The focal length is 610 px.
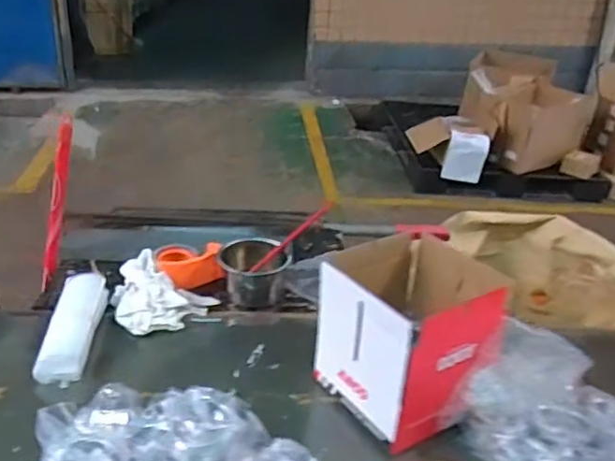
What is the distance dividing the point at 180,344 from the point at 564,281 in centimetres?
105.9

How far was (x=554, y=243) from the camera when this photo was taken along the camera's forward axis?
1519mm

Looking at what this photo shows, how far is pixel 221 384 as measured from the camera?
876mm

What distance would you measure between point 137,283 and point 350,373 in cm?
43.0

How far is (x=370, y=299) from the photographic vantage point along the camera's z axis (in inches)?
29.84

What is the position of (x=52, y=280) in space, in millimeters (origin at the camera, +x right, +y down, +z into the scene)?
(-488, 98, 1127)

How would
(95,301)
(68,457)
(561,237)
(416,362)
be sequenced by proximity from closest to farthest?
(68,457)
(416,362)
(95,301)
(561,237)

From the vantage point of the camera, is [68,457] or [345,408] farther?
[345,408]

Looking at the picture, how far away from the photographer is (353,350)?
816 mm

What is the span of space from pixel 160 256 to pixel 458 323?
0.585 meters

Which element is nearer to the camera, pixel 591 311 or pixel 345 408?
pixel 345 408

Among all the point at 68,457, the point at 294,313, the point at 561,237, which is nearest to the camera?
the point at 68,457

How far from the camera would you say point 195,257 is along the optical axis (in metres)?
1.122

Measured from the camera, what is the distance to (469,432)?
838mm

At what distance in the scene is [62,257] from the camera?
3.738ft

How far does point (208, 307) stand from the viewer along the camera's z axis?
3.502 ft

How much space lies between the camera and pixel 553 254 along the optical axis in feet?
4.950

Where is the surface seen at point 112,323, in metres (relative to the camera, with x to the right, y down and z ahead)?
(-0.333, 0.159, 1.016)

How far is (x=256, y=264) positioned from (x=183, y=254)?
145mm

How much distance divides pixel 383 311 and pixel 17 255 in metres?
2.184

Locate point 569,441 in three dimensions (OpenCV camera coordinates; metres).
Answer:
(0.314, 0.255, 0.772)

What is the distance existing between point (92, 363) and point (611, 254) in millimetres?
1120

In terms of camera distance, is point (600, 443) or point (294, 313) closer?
point (600, 443)
